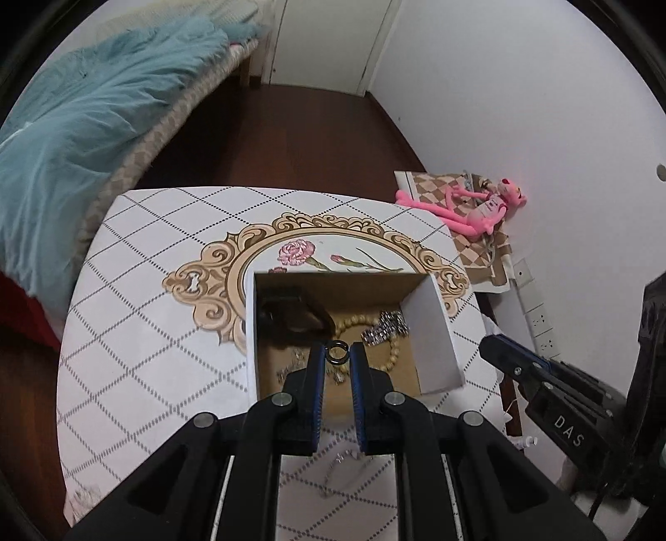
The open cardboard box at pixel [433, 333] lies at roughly 243 mm from the camera.
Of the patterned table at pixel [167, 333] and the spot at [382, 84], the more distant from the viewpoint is the spot at [382, 84].
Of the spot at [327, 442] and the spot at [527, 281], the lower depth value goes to the spot at [327, 442].
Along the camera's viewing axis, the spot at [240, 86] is 1558 mm out.
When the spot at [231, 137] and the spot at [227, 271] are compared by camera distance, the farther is the spot at [231, 137].
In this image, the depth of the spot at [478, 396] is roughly 271 mm.
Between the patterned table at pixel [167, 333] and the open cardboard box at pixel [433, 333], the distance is 275 mm.
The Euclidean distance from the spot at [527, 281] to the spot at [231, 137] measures 1503 mm.
